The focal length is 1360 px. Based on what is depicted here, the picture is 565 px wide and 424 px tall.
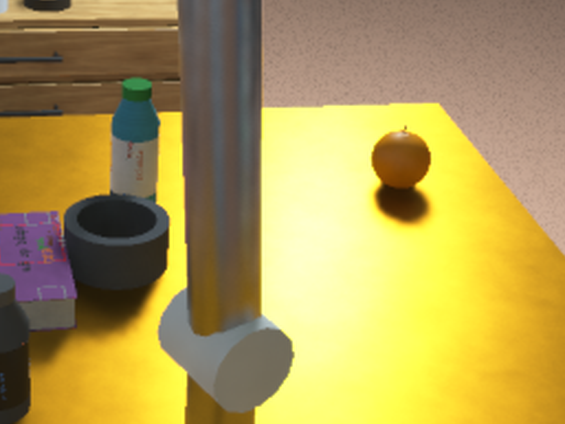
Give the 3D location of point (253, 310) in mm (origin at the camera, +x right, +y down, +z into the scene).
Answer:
(-19, 67, 917)

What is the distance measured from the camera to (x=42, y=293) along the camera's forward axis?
1200mm

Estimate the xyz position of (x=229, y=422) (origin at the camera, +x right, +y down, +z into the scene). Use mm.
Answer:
(-37, 148, 954)

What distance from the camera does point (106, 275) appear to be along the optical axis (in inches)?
49.92

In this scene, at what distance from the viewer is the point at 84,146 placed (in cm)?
153.4

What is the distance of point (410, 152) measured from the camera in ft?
4.815

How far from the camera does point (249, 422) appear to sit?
38.03 inches

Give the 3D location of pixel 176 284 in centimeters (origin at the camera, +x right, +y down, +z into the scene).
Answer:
(-10.0, 6.9, 129.2)

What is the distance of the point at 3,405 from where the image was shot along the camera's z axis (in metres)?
1.076

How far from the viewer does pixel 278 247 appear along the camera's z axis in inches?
53.91

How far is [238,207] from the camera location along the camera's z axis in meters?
0.865

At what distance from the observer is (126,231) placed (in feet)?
4.416
